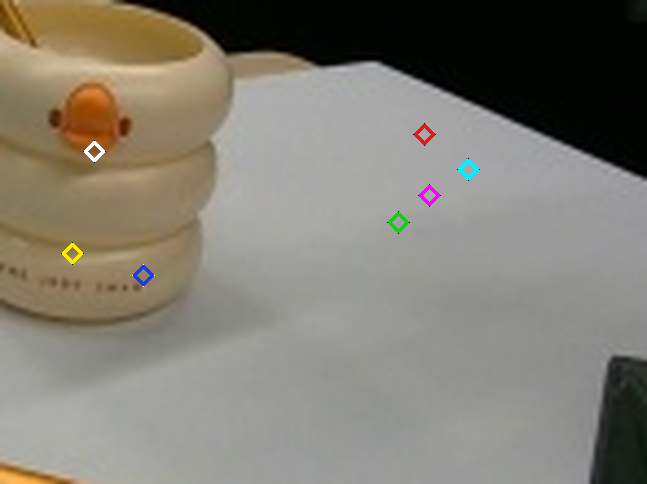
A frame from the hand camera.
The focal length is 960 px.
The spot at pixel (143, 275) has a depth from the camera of 35.0 centimetres.
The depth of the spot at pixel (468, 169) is 60.9 centimetres.
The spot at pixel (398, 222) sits 51.3 centimetres from the camera.
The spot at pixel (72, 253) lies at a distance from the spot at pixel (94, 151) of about 4.5 centimetres.
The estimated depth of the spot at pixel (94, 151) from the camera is 31.0 centimetres.
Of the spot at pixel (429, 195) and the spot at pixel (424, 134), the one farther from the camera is the spot at pixel (424, 134).
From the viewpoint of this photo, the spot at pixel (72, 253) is 33.6 centimetres away.
